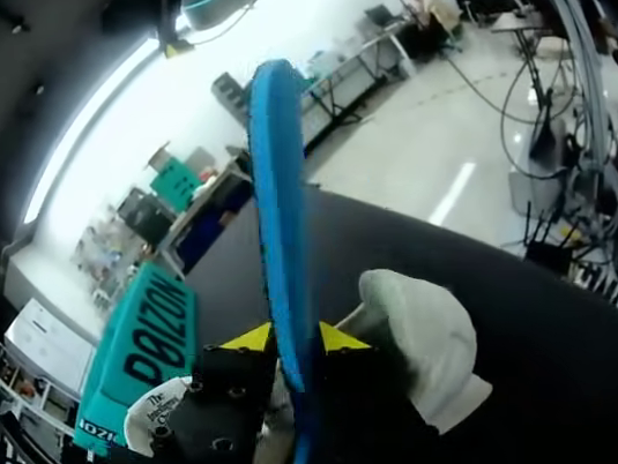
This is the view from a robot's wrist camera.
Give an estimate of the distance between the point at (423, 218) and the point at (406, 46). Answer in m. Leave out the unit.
3.37
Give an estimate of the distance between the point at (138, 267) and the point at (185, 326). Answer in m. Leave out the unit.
2.70
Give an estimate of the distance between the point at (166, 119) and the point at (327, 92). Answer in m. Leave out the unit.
2.13
